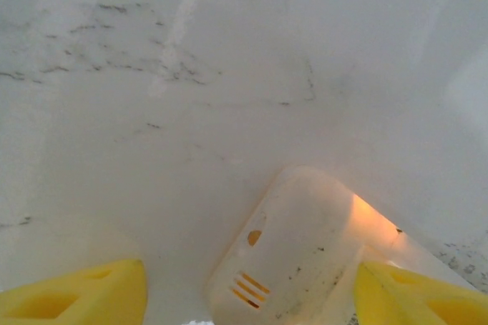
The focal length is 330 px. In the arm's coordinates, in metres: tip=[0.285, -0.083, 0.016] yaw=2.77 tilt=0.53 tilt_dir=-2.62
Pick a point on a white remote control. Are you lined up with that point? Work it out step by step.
White remote control: at (303, 260)
Spot straight below the gripper: (251, 276)
Gap right in the picture ≈ 0.012 m
Gap up in the picture ≈ 0.007 m
Picture right, in the arm's axes = (cos(yaw), sin(yaw)) = (cos(2.77), sin(2.77)) = (-0.932, 0.363)
Picture up, in the arm's axes = (-sin(yaw), cos(yaw)) = (-0.363, -0.932)
Move = gap right × picture right + gap up × picture up = 0.012 × (-0.932, 0.363) + 0.007 × (-0.363, -0.932) = (-0.014, -0.002) m
New position = tip + move = (0.285, -0.083) + (-0.014, -0.002) = (0.271, -0.085) m
Length of the move = √((-0.014)² + (-0.002)²) = 0.014 m
Lined up (within 0.02 m)? 0.014 < 0.02, so yes
